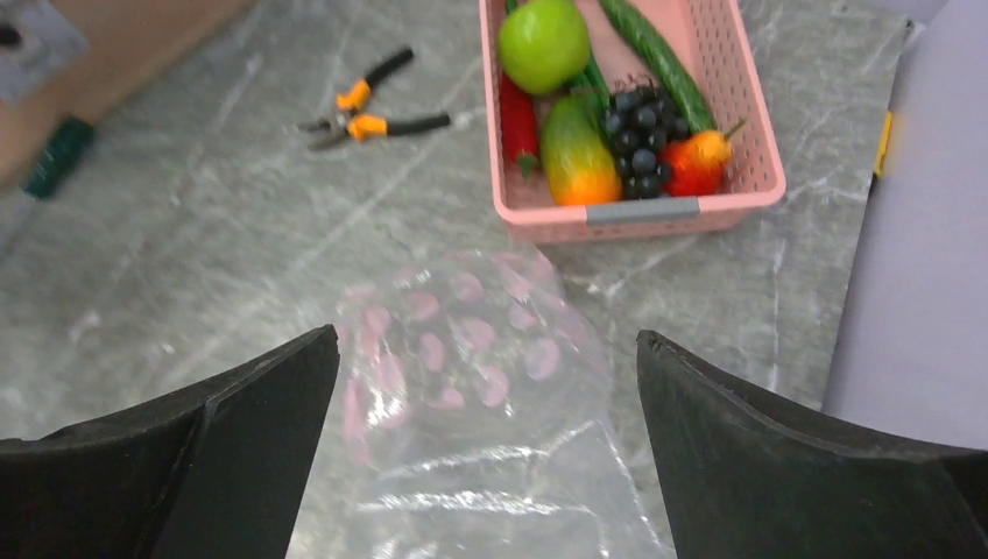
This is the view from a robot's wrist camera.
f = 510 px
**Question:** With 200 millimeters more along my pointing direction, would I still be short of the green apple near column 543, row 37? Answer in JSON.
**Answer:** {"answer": true}

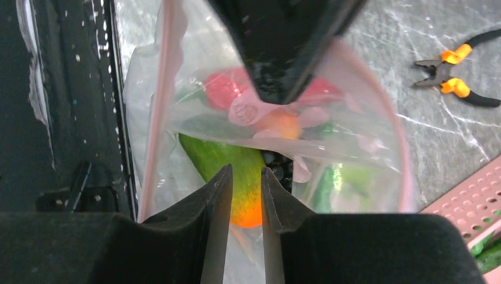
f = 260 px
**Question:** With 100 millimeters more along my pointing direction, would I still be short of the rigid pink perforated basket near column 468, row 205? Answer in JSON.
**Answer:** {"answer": false}

